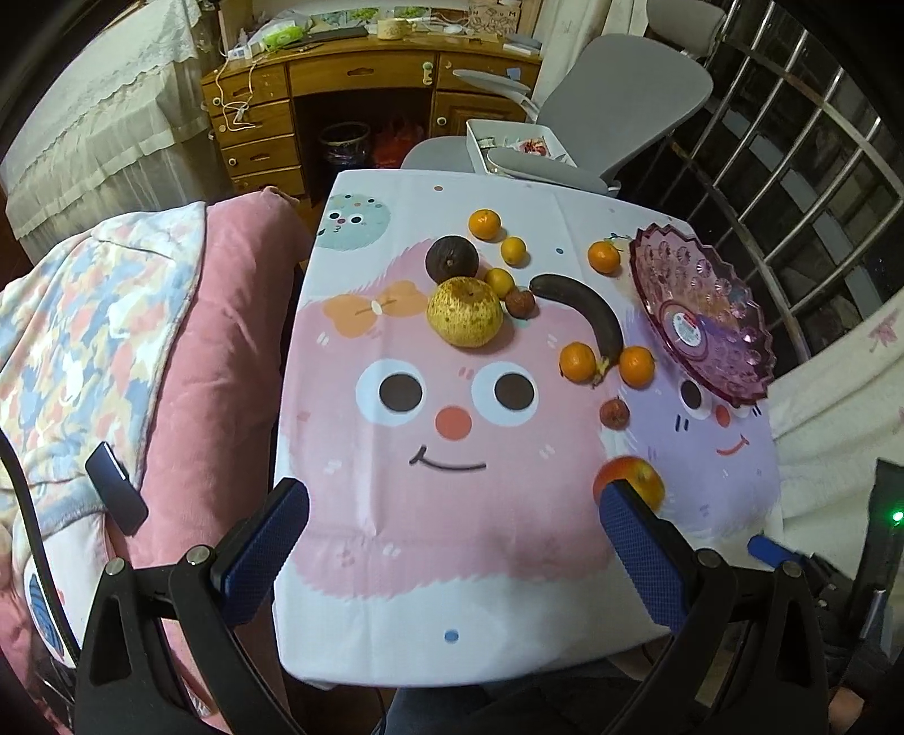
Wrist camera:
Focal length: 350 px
What distance separates the yellow pear at (x=465, y=311) from the wooden desk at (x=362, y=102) (centimetres)? 151.8 centimeters
How far does the pink quilted bed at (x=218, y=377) lie from the point of view of this shot (centimetres)? 46.6 centimeters
Can the hand, opened 3 centimeters, get around the dark round fruit? no
Distance between the dark round fruit at (x=452, y=259) and the blackened banana at (x=585, y=311) please
I need it in centimetres. 17.1 centimeters
Which of the cartoon tablecloth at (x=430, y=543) and the blackened banana is the camera farther from? the blackened banana
I need the actual distance from the pink quilted bed to the cartoon tablecloth, not the on-screen one. I need it in centimetres. 42.2 centimeters
